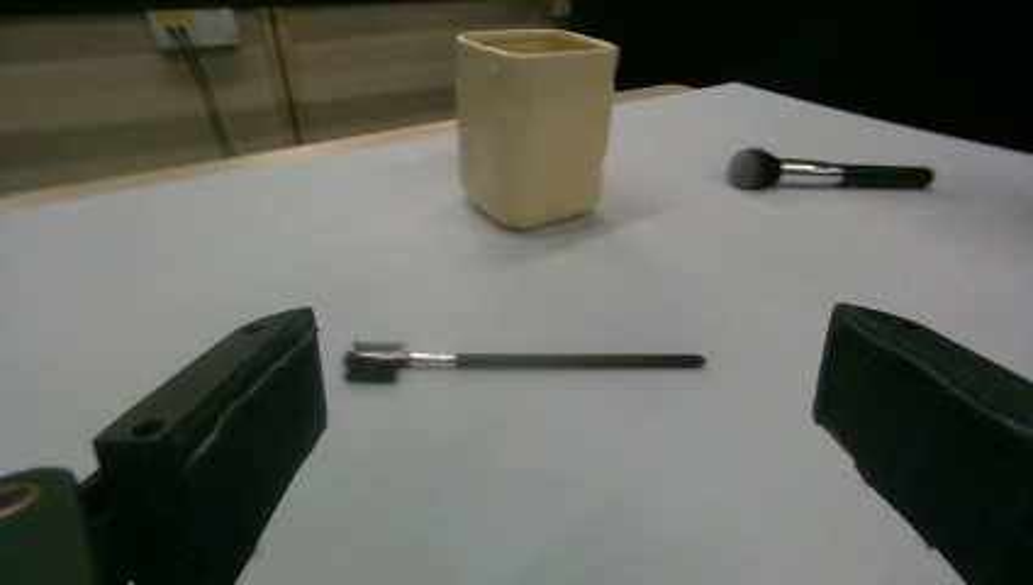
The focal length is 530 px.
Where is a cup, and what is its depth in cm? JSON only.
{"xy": [537, 71], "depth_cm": 28.6}
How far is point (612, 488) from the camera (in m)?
0.191
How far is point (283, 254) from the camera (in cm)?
31.6
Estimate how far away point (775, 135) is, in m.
0.531
